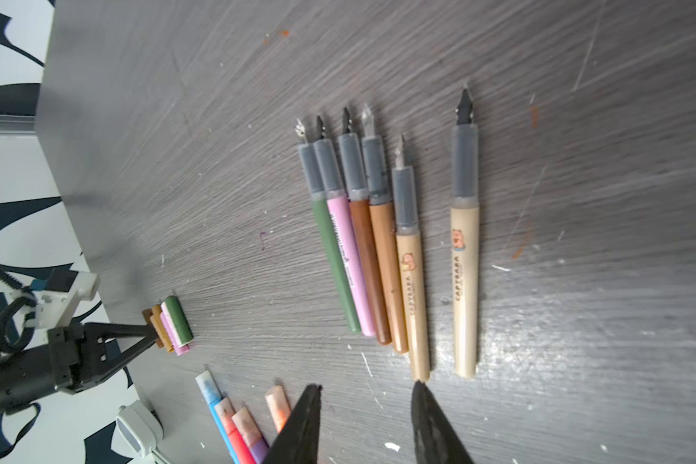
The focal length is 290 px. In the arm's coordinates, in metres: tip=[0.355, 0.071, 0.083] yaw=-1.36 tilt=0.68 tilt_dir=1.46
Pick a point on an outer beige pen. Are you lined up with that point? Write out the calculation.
Outer beige pen: at (464, 286)
Going straight down, the gripper lands at: (447, 308)
Offset right in the picture ≈ 0.010 m
Offset up in the picture ≈ 0.018 m
Picture right, in the arm's axes = (cos(yaw), sin(yaw)) = (cos(-1.36), sin(-1.36)) = (0.209, -0.978)
Picture up, in the arm's axes = (-sin(yaw), cos(yaw)) = (0.978, 0.209)
Move = offset right * picture right + offset up * picture up = 0.010 * (0.209, -0.978) + 0.018 * (0.978, 0.209) = (0.020, -0.006) m
New position = tip + move = (0.355, 0.071) + (0.020, -0.006) = (0.375, 0.065) m
Distance to move = sqrt(0.020^2 + (-0.006)^2) = 0.021 m
Lined up (within 0.02 m)? 0.021 >= 0.02, so no
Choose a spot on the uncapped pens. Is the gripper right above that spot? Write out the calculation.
Uncapped pens: at (368, 264)
Going straight down, the gripper lands at: (447, 308)
Offset right in the picture ≈ -0.041 m
Offset up in the picture ≈ 0.017 m
Picture right, in the arm's axes = (cos(yaw), sin(yaw)) = (cos(-1.36), sin(-1.36)) = (0.209, -0.978)
Picture up, in the arm's axes = (-sin(yaw), cos(yaw)) = (0.978, 0.209)
Move = offset right * picture right + offset up * picture up = -0.041 * (0.209, -0.978) + 0.017 * (0.978, 0.209) = (0.008, 0.044) m
New position = tip + move = (0.355, 0.071) + (0.008, 0.044) = (0.363, 0.115) m
Distance to move = sqrt(0.008^2 + 0.044^2) = 0.045 m
Lined up (within 0.02 m)? 0.045 >= 0.02, so no
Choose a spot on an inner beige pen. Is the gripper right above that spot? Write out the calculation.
Inner beige pen: at (413, 295)
Going straight down, the gripper lands at: (447, 308)
Offset right in the picture ≈ -0.015 m
Offset up in the picture ≈ 0.007 m
Picture right, in the arm's axes = (cos(yaw), sin(yaw)) = (cos(-1.36), sin(-1.36)) = (0.209, -0.978)
Picture up, in the arm's axes = (-sin(yaw), cos(yaw)) = (0.978, 0.209)
Move = offset right * picture right + offset up * picture up = -0.015 * (0.209, -0.978) + 0.007 * (0.978, 0.209) = (0.004, 0.016) m
New position = tip + move = (0.355, 0.071) + (0.004, 0.016) = (0.359, 0.087) m
Distance to move = sqrt(0.004^2 + 0.016^2) = 0.016 m
Lined up (within 0.02 m)? 0.016 < 0.02, so yes
